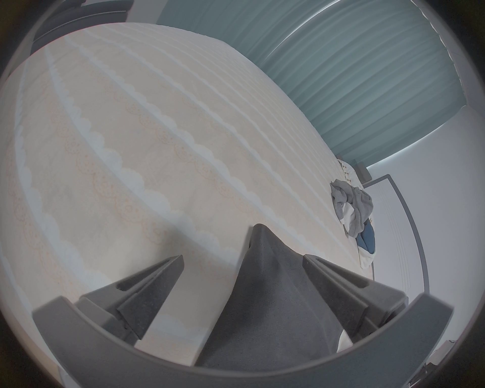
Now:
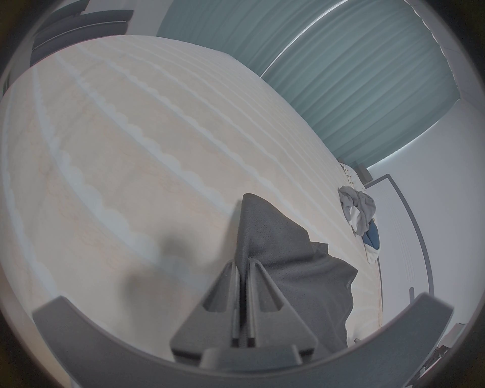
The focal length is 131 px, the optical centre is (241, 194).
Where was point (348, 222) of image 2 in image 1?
[340, 220]
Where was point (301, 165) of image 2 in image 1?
[280, 145]
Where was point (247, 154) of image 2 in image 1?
[188, 118]
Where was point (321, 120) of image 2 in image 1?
[320, 114]
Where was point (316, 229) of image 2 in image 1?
[285, 223]
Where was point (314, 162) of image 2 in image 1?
[301, 148]
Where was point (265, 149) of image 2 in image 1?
[222, 118]
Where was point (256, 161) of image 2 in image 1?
[199, 126]
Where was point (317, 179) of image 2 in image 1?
[302, 166]
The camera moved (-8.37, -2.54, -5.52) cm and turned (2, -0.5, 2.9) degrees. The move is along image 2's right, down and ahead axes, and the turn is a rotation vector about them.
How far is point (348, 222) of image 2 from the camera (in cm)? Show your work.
In image 1: (340, 220)
Lens distortion: too large to triangulate
Depth by eye ≈ 43.3 cm
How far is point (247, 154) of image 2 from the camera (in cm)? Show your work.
In image 1: (188, 118)
Lens distortion: too large to triangulate
Depth by eye ≈ 21.0 cm
